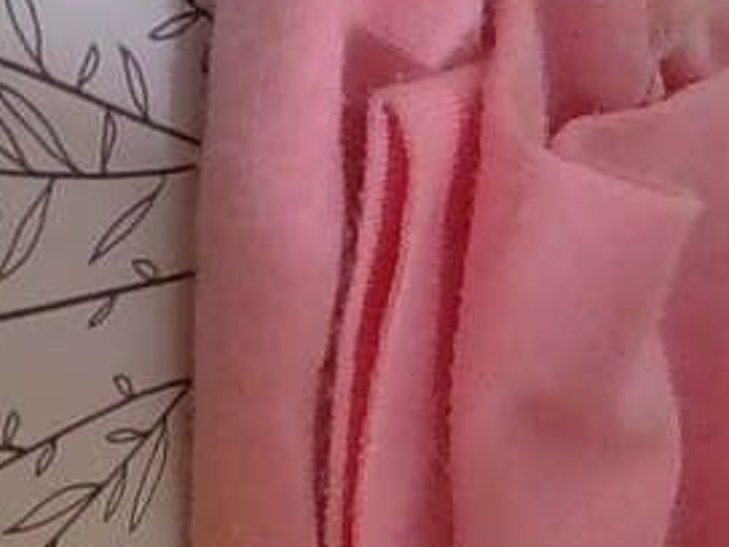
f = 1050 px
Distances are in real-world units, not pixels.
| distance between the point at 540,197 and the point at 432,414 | 0.02 m |
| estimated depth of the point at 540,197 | 0.09 m |
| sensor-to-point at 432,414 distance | 0.10 m |
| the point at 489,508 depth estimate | 0.10 m |
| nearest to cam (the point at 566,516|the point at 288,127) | the point at 288,127 |
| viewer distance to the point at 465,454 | 0.10 m |
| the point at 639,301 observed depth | 0.10 m |
